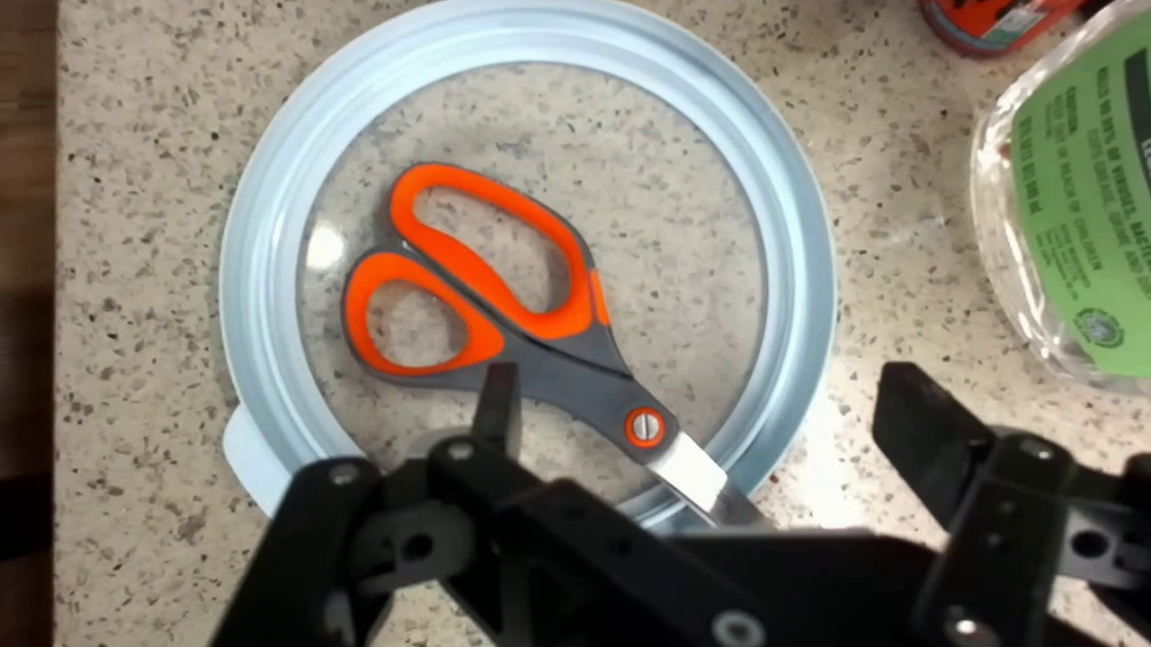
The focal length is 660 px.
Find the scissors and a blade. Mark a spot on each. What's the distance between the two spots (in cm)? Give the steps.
Scissors: pixel (557, 342), depth: about 20.5 cm
Blade: pixel (685, 468), depth: about 20.1 cm
Offset in the image plane: about 5.5 cm
Depth offset = 20.5 - 20.1 = 0.4 cm
Distance = sqrt(offset in the image plane^2 + depth offset^2) = sqrt(5.5^2 + 0.4^2) = 5.5 cm
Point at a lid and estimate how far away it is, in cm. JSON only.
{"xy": [565, 97], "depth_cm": 22.5}
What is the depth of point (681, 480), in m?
0.200
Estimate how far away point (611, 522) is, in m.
0.089
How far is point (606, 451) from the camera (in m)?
0.210
